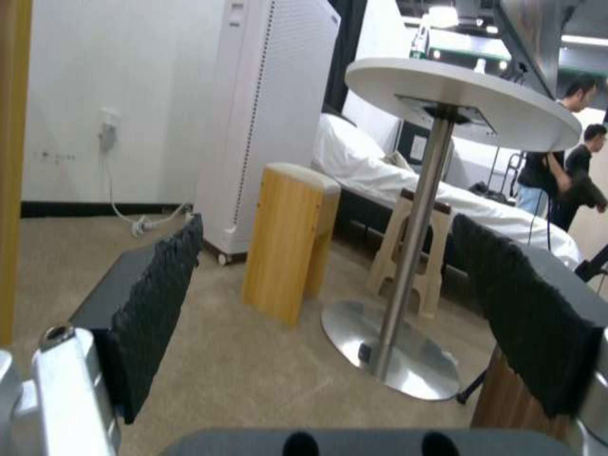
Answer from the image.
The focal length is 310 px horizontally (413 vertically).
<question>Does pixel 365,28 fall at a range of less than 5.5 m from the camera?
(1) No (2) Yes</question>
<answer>(2)</answer>
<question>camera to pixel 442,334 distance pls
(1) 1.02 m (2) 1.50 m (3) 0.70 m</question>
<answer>(2)</answer>
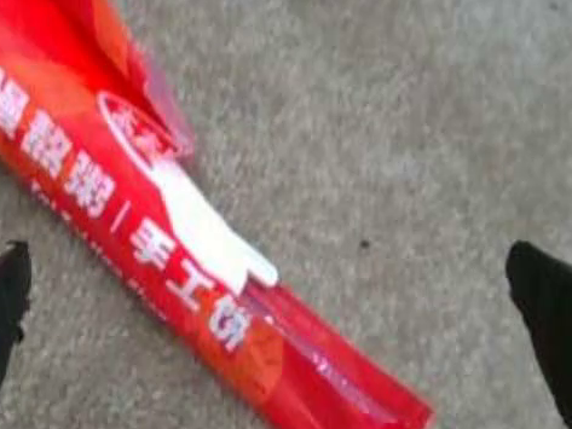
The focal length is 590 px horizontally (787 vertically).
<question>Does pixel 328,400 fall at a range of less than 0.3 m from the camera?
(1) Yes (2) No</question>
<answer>(1)</answer>
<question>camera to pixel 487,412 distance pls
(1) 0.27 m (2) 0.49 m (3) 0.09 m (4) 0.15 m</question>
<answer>(1)</answer>
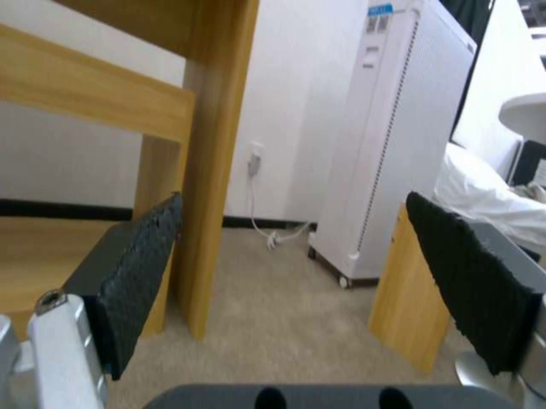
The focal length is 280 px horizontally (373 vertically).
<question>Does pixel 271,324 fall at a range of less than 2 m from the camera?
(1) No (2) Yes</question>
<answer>(2)</answer>
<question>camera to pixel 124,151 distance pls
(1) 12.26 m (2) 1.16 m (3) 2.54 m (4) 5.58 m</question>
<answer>(2)</answer>
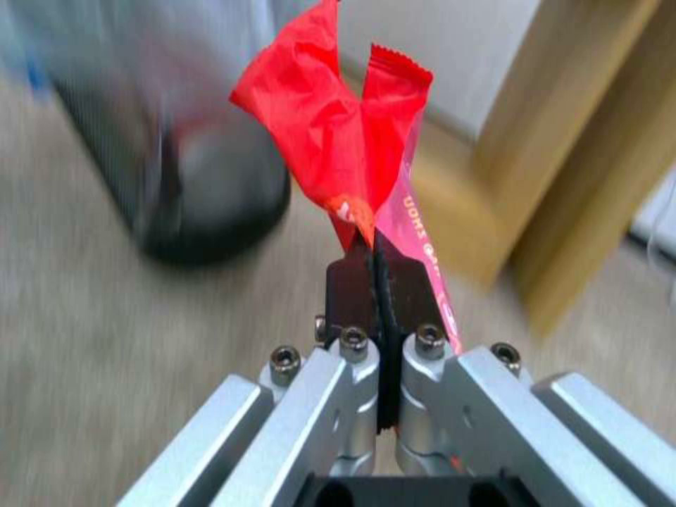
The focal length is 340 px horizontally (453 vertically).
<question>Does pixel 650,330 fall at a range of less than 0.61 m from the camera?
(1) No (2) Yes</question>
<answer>(1)</answer>
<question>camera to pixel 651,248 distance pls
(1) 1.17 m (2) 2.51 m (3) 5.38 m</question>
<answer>(1)</answer>
